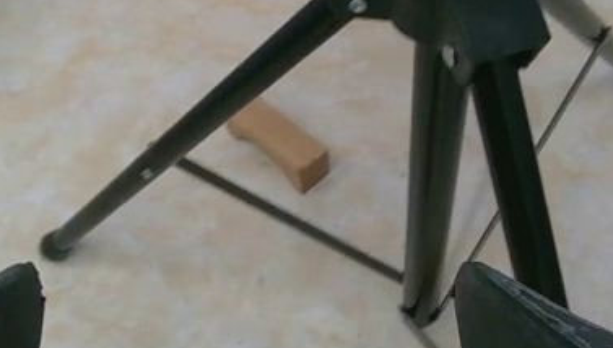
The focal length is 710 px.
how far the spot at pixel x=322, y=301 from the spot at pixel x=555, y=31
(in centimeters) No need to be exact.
26 cm
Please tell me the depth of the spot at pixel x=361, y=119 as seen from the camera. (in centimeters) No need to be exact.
48 cm
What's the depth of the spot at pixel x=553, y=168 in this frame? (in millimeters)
441 mm
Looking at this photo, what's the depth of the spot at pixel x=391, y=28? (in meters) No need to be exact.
0.52 m
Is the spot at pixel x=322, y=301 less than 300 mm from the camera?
no
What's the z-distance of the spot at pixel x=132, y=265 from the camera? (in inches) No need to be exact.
17 in
